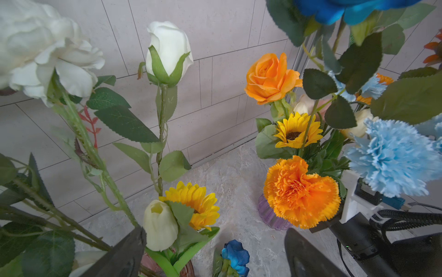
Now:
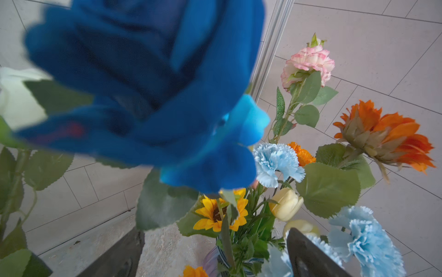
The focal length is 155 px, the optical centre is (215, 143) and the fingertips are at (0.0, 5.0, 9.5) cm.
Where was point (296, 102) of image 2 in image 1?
[375, 26]
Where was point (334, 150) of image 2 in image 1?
[421, 74]
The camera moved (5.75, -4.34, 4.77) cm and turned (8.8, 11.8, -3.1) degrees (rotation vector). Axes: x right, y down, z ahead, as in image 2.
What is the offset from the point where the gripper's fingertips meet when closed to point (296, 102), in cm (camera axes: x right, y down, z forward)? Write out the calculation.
In image 1: (375, 26)
Lens distortion: small, but non-square pixels can throw off triangulation
Depth: about 26.1 cm
Right of the camera: about 13.6 cm
Down from the camera: about -6.6 cm
Offset = (right, down, depth) - fingertips = (13.6, -6.6, 26.1) - (0.0, 5.0, 9.5) = (13.6, -11.6, 16.6) cm
Between the fingers? no
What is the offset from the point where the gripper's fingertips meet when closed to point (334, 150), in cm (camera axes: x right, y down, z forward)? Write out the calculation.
In image 1: (421, 74)
Lens distortion: small, but non-square pixels can throw off triangulation
Depth: about 20.0 cm
Right of the camera = (x - centre x) * depth / focal length = (334 - 215) * 20.0 / 155 = 15.4 cm
Down from the camera = (y - centre y) * depth / focal length = (150 - 143) * 20.0 / 155 = 0.9 cm
Offset = (right, down, depth) - fingertips = (15.4, 0.9, 20.0) - (0.0, 5.0, 9.5) = (15.4, -4.1, 10.5) cm
Between the fingers? no
